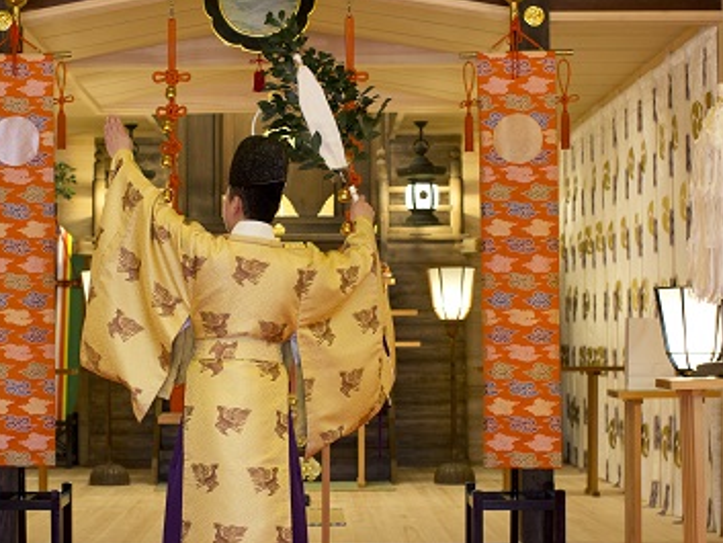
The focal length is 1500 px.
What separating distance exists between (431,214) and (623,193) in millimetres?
1854

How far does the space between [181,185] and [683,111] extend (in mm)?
3815

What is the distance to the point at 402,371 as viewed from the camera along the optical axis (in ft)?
33.4

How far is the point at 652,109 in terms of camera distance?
7.93 meters

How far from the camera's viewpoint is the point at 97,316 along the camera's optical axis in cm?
466

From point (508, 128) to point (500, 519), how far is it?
2.13m

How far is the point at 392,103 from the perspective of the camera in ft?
27.1

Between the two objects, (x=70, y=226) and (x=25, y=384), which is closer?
(x=25, y=384)

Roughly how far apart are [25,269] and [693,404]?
277cm

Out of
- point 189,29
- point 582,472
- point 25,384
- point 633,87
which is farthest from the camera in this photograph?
point 582,472

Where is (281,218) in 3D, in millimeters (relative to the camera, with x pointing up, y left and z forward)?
(350, 525, 9837)

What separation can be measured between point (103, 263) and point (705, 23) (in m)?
3.13

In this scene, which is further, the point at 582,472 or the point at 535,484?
the point at 582,472

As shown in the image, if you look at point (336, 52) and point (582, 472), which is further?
point (582, 472)

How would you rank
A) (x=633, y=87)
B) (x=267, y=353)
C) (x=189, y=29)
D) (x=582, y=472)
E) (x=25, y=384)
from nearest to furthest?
(x=267, y=353) < (x=25, y=384) < (x=189, y=29) < (x=633, y=87) < (x=582, y=472)

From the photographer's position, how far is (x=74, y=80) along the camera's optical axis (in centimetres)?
783

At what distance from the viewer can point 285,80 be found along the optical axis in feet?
15.6

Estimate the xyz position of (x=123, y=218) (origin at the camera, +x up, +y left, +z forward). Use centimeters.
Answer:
(17, 74, 463)

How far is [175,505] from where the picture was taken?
4.64 meters

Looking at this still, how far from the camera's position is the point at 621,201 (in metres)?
8.68

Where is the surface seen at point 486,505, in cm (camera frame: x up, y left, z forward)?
(-92, -49, 597)

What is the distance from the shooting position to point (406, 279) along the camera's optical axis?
10.2 m

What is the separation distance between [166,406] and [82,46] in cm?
276
